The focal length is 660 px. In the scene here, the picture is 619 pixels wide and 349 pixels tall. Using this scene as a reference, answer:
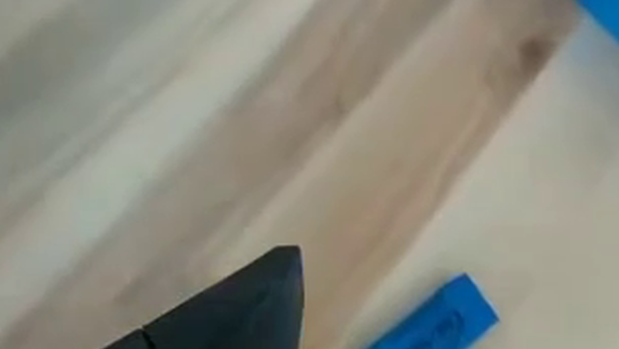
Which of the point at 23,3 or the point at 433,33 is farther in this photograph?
the point at 433,33

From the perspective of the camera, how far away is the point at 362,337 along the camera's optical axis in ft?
0.685

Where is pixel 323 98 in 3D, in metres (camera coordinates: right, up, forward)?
(0.005, 0.026, 0.223)

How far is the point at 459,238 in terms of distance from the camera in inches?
8.76

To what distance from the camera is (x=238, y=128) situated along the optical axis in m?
0.215

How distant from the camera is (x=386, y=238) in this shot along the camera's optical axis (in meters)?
0.217

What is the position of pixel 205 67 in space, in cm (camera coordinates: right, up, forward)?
(-3.2, 3.4, 21.7)

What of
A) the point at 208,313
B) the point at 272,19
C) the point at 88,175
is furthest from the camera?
the point at 272,19

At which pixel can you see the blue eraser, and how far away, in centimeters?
(421, 341), 20.5 centimeters

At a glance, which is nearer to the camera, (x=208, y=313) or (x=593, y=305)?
(x=208, y=313)

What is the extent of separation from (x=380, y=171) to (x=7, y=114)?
0.113m

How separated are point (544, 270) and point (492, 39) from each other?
0.088m

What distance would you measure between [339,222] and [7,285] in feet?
0.313

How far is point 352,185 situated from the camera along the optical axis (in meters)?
0.219

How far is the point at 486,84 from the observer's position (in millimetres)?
237

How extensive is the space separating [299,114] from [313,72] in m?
0.016

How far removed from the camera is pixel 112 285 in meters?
0.198

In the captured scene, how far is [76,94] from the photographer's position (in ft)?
0.681
